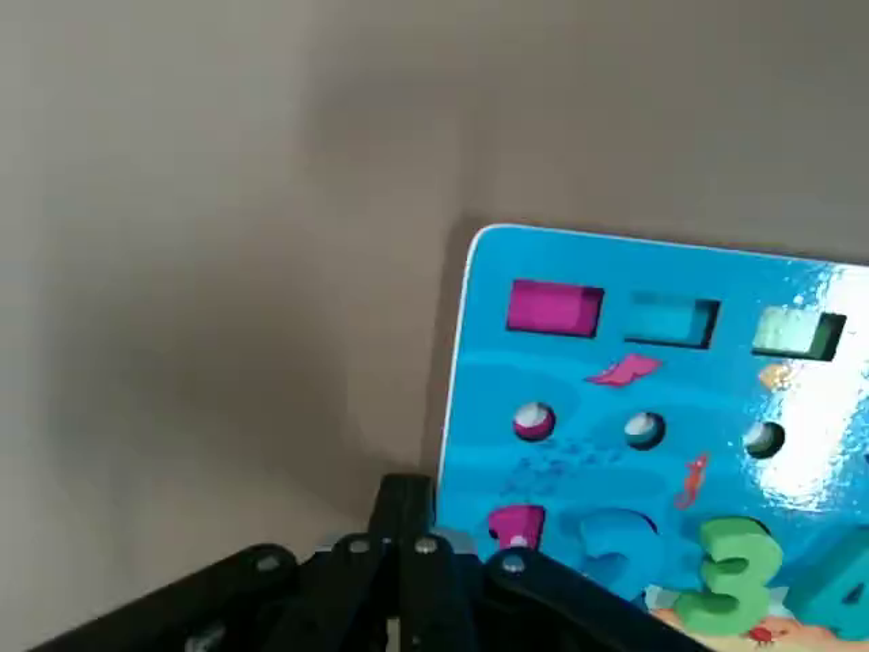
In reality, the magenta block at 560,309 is 13 millimetres wide.
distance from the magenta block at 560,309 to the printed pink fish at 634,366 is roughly 26 millimetres
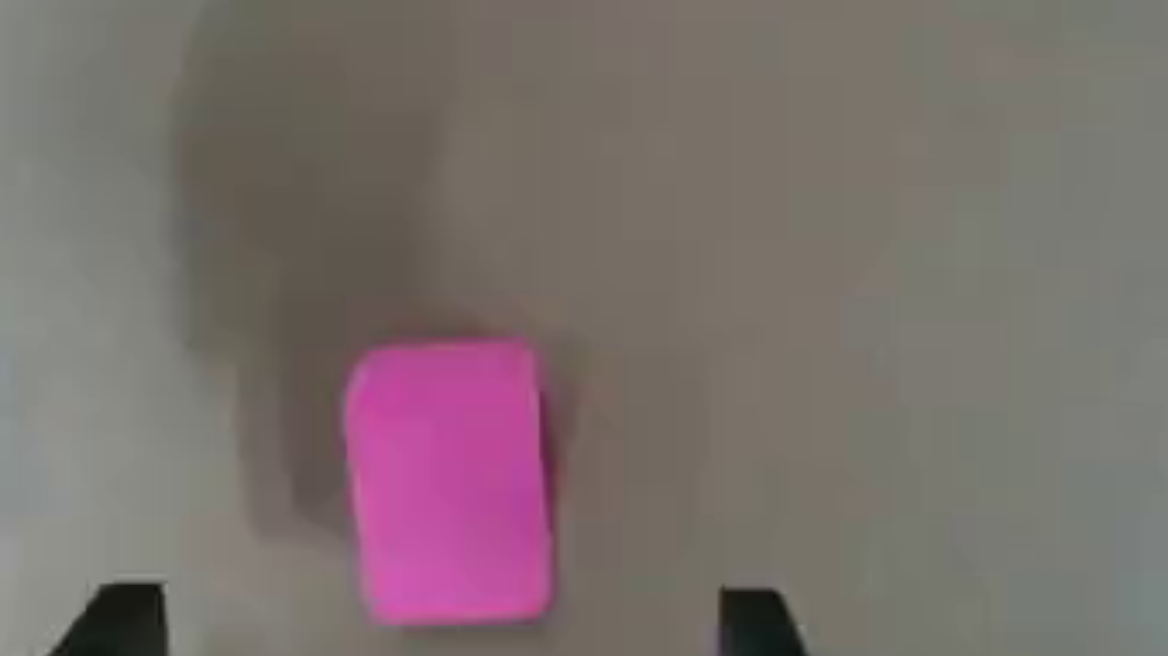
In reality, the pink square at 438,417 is 23 millimetres wide.
